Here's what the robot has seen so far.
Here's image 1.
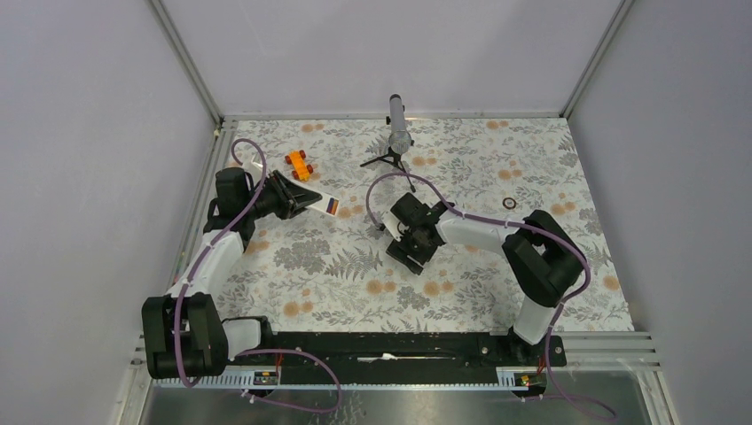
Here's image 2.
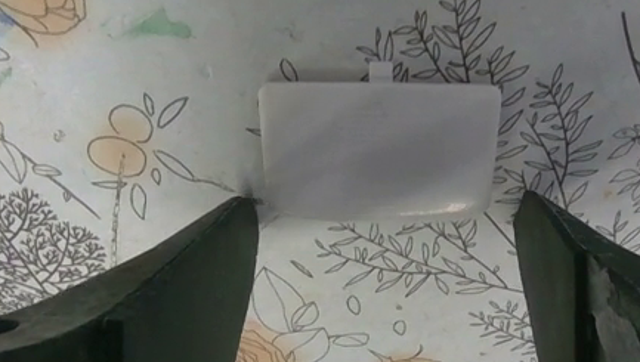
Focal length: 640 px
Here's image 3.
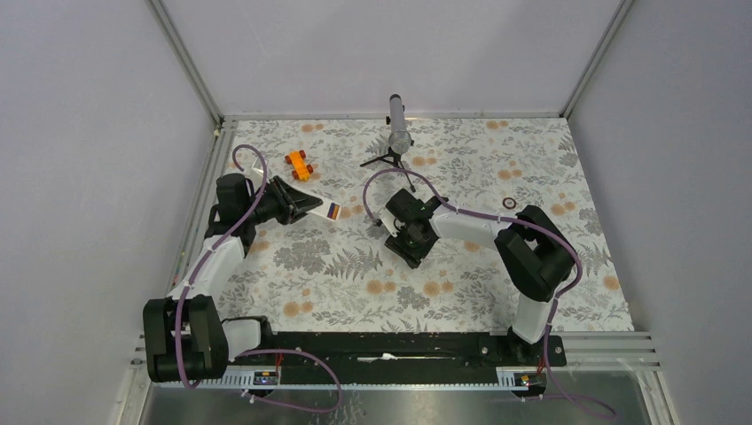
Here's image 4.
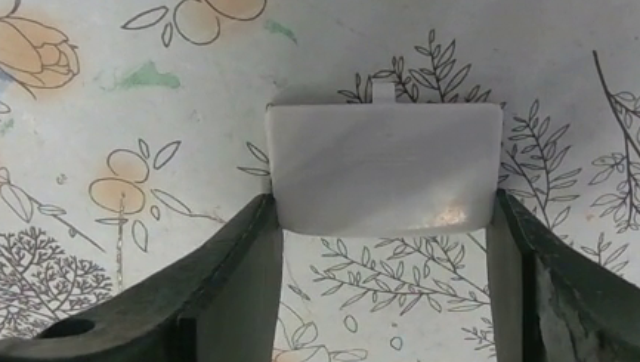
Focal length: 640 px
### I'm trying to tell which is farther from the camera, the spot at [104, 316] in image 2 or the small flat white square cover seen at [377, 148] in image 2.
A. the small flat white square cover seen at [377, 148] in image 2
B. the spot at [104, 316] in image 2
A. the small flat white square cover seen at [377, 148] in image 2

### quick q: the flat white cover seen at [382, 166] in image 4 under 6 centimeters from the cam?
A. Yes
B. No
B. No

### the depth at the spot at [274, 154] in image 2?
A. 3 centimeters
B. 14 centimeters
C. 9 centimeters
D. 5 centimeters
B. 14 centimeters

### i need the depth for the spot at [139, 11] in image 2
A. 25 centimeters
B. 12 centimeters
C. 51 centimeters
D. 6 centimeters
B. 12 centimeters

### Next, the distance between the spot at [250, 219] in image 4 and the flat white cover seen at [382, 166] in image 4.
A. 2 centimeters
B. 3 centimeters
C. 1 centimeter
B. 3 centimeters

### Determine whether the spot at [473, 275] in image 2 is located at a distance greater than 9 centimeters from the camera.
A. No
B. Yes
B. Yes

